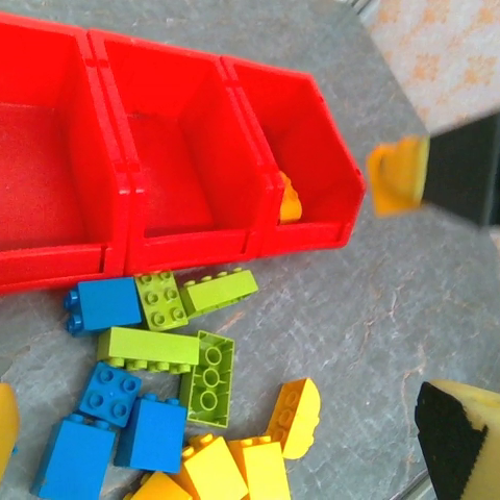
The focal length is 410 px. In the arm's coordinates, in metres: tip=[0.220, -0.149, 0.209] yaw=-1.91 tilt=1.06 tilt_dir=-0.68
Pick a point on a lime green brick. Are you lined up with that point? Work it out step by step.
Lime green brick: pixel (124, 348)
Spot straight below the gripper: (58, 448)
Gap right in the image ≈ 0.030 m
Gap up in the image ≈ 0.059 m
Image right, in the arm's axes = (cos(yaw), sin(yaw)) = (cos(-1.91), sin(-1.91)) = (-0.333, -0.943)
Image up, in the arm's axes = (-sin(yaw), cos(yaw)) = (0.943, -0.333)
Move = gap right * image right + gap up * image up = 0.030 * (-0.333, -0.943) + 0.059 * (0.943, -0.333) = (0.046, -0.048) m
Goal = tip + move = (0.220, -0.149) + (0.046, -0.048) = (0.266, -0.197) m
Distance to move = sqrt(0.046^2 + (-0.048)^2) = 0.066 m
Lined up (within 0.02 m)? 0.066 >= 0.02, so no
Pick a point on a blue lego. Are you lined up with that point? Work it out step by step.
Blue lego: pixel (152, 438)
Spot straight below the gripper: (58, 448)
Gap right in the image ≈ 0.054 m
Gap up in the image ≈ 0.007 m
Image right, in the arm's axes = (cos(yaw), sin(yaw)) = (cos(-1.91), sin(-1.91)) = (-0.333, -0.943)
Image up, in the arm's axes = (-sin(yaw), cos(yaw)) = (0.943, -0.333)
Move = gap right * image right + gap up * image up = 0.054 * (-0.333, -0.943) + 0.007 * (0.943, -0.333) = (-0.011, -0.053) m
Goal = tip + move = (0.220, -0.149) + (-0.011, -0.053) = (0.209, -0.202) m
Distance to move = sqrt((-0.011)^2 + (-0.053)^2) = 0.054 m
Lined up (within 0.02 m)? 0.054 >= 0.02, so no
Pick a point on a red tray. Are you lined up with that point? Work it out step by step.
Red tray: pixel (66, 155)
Spot straight below the gripper: (58, 448)
Gap right in the image ≈ -0.026 m
Gap up in the image ≈ 0.216 m
Image right, in the arm's axes = (cos(yaw), sin(yaw)) = (cos(-1.91), sin(-1.91)) = (-0.333, -0.943)
Image up, in the arm's axes = (-sin(yaw), cos(yaw)) = (0.943, -0.333)
Move = gap right * image right + gap up * image up = -0.026 * (-0.333, -0.943) + 0.216 * (0.943, -0.333) = (0.212, -0.047) m
Goal = tip + move = (0.220, -0.149) + (0.212, -0.047) = (0.432, -0.196) m
Distance to move = sqrt(0.212^2 + (-0.047)^2) = 0.217 m
Lined up (within 0.02 m)? 0.217 >= 0.02, so no
